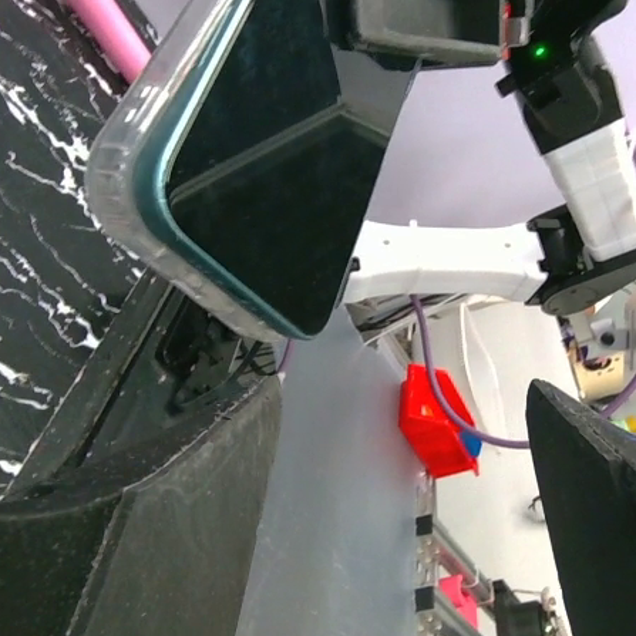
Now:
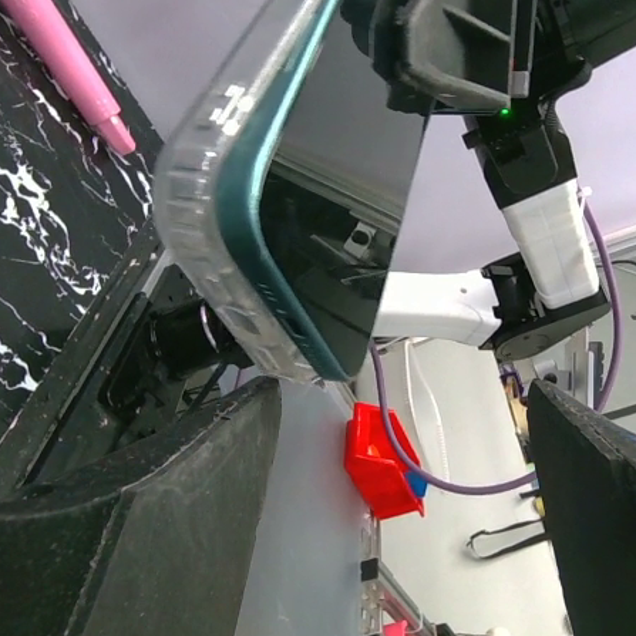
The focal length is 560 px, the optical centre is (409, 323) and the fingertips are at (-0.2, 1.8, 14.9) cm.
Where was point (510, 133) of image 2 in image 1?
[543, 74]
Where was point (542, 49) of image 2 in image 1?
out of view
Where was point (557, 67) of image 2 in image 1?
out of view
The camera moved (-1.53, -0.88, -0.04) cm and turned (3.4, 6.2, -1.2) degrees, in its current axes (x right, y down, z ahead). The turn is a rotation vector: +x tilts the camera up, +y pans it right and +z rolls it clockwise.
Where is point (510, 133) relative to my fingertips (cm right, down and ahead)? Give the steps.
Match in image 1: (543, 74)
Lens distortion: small
Without the rotation = (543, 74) rotated by (-3.4, -6.2, 1.2) degrees = (483, 119)
Disparity in x = 483 - 510 = -27 px
Pixels from centre = 483 - 409 = 74 px
Depth = (focal length * move right - pixels from centre * move ahead) / disparity = (560 * (-1.53) - 74 * (-0.04)) / (-27) = (-856.8 - (-2.96)) / (-27) = -853.84 / (-27) = 31.6 cm
Right of the camera = (x - centre x) * depth / focal length = (510 - 409) * 31.6 / 560 = 5.7 cm
Down from the camera = (y - centre y) * depth / focal length = (133 - 323) * 31.6 / 560 = -10.7 cm
From the fingertips = (right, down, depth) - fingertips = (5.7, -10.7, 31.6) - (-0.2, 1.8, 14.9) = (5.9, -12.5, 16.7) cm
Would the fingertips close on that exact spot? no
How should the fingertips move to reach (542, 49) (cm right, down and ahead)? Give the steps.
Match in image 1: out of view, so can't triangulate
Estimated depth ≈ 30.5 cm
Right of the camera ≈ 7.4 cm
Down from the camera ≈ -15.1 cm
From the fingertips = (right, down, depth) - fingertips = (7.4, -15.1, 30.5) - (-0.2, 1.8, 14.9) = (7.6, -16.9, 15.6) cm
Would the fingertips close on that exact spot? no
